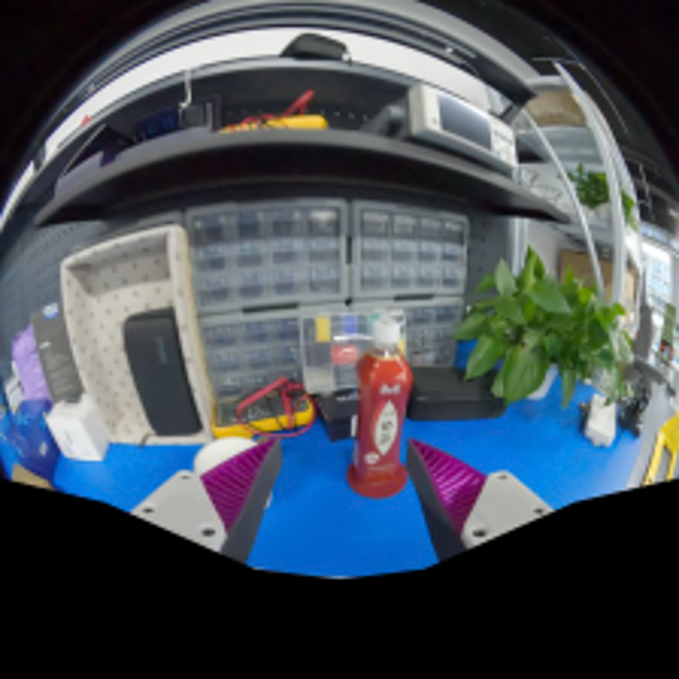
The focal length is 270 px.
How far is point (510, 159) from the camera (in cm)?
29.3
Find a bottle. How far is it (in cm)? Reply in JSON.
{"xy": [386, 377], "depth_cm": 25.3}
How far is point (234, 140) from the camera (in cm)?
22.3
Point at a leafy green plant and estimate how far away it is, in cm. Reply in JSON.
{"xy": [535, 322], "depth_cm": 40.6}
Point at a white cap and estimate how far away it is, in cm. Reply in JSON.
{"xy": [386, 331], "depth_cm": 25.4}
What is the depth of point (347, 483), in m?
0.337
